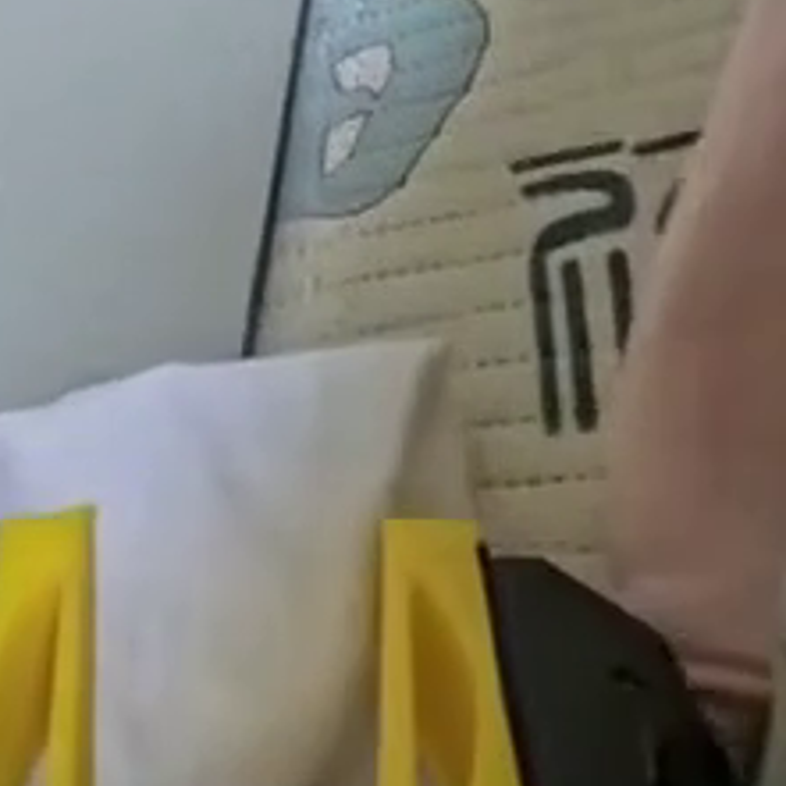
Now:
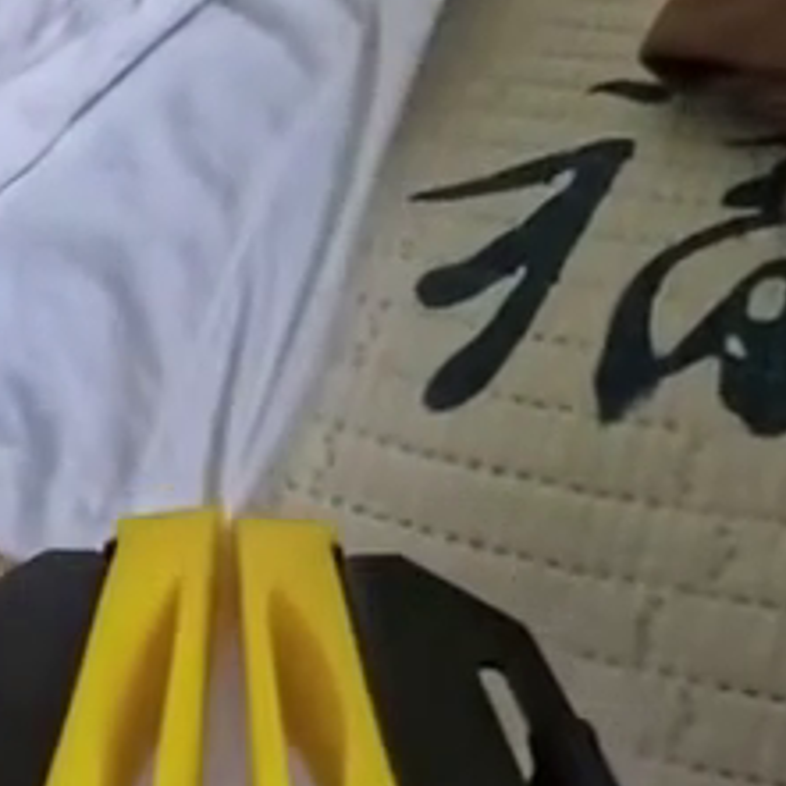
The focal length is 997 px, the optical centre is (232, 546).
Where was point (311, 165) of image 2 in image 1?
out of view
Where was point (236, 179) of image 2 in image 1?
out of view
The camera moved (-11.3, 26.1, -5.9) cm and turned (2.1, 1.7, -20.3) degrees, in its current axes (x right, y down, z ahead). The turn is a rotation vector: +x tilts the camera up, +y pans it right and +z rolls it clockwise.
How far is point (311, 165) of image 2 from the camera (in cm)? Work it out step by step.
Same point in image 1: out of view, so can't triangulate
Depth by eye ≈ 21.9 cm
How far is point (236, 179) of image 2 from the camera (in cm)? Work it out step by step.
Same point in image 1: out of view, so can't triangulate
Depth by eye ≈ 22.2 cm
